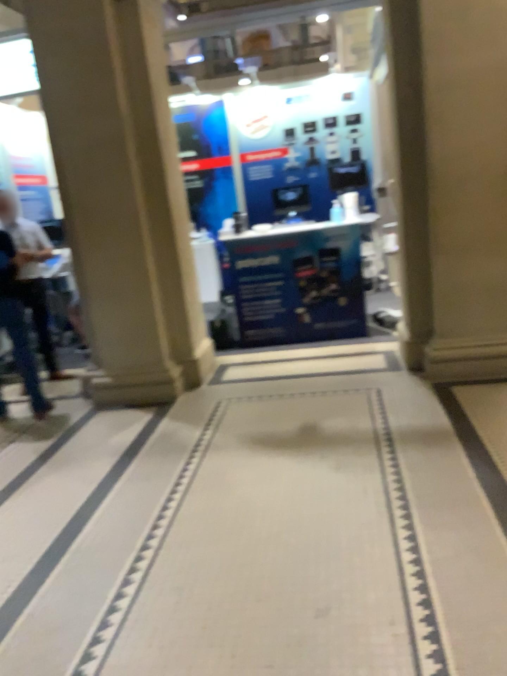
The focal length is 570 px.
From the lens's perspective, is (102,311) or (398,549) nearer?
(398,549)

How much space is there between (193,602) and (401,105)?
3359 mm

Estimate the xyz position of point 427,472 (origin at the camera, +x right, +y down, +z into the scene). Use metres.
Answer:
(0.88, 0.71, 2.86)

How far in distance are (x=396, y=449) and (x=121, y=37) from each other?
337 centimetres

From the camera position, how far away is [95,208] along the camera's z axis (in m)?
4.28

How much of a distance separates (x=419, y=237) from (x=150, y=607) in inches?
120

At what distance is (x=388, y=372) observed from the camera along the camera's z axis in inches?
173

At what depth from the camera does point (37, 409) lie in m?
4.36

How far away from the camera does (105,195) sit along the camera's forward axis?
4.23 meters

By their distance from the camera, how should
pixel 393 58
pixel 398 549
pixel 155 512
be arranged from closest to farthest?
pixel 398 549 < pixel 155 512 < pixel 393 58

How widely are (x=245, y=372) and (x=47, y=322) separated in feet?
5.48

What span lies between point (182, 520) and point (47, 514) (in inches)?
29.4

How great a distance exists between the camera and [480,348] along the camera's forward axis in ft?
13.4

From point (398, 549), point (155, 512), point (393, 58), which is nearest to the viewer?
point (398, 549)

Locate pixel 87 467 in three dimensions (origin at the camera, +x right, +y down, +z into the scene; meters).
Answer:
(-0.99, 0.82, 3.42)

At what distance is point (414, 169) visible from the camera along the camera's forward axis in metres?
4.07

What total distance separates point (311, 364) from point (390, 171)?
5.28 ft

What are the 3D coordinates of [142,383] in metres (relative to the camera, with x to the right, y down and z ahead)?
(-0.88, 0.42, 4.57)

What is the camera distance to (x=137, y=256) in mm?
4430

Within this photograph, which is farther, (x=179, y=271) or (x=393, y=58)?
(x=179, y=271)

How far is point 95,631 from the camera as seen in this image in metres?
2.08

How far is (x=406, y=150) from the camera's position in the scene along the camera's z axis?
13.3 feet

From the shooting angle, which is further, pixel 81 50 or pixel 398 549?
pixel 81 50
